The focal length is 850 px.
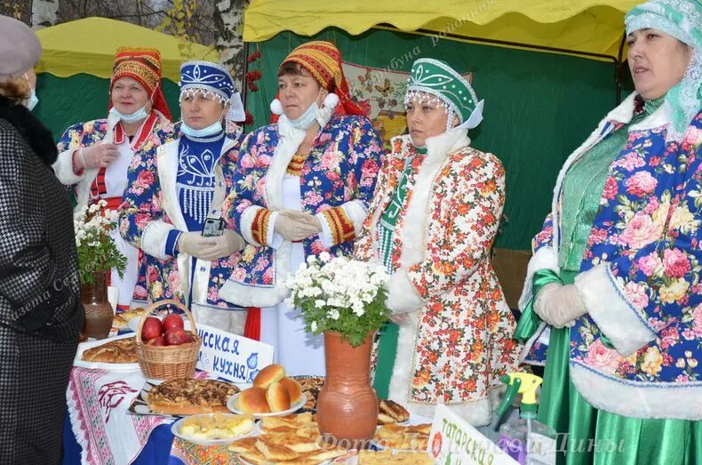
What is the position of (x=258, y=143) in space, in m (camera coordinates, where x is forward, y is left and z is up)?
(3.39, 0.37, 0.35)

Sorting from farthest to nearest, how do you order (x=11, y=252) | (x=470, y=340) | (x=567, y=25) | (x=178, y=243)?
1. (x=567, y=25)
2. (x=178, y=243)
3. (x=470, y=340)
4. (x=11, y=252)

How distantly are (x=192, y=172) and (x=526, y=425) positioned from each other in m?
2.20

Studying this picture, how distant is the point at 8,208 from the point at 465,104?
5.09 feet

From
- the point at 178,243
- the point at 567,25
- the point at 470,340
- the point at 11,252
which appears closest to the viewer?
the point at 11,252

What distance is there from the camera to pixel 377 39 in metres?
5.59

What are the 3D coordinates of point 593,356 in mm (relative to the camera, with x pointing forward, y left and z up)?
(2244, -637, -327)

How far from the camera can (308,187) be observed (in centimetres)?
325

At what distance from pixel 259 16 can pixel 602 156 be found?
303cm

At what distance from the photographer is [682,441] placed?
2.17 meters

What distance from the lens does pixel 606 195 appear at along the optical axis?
2238 mm

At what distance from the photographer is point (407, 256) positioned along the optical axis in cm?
290

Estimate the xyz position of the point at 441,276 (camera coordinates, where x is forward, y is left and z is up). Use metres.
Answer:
(2.71, -0.29, -0.14)

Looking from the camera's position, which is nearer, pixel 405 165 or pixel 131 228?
pixel 405 165

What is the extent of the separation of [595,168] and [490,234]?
457mm

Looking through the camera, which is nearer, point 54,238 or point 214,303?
point 54,238

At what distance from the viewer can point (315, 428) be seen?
2151 millimetres

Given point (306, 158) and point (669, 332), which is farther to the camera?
point (306, 158)

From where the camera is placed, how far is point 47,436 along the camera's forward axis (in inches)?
92.7

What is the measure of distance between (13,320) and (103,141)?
2406 mm

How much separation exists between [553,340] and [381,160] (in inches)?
44.2

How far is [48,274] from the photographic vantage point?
2.22 metres

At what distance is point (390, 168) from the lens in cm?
310
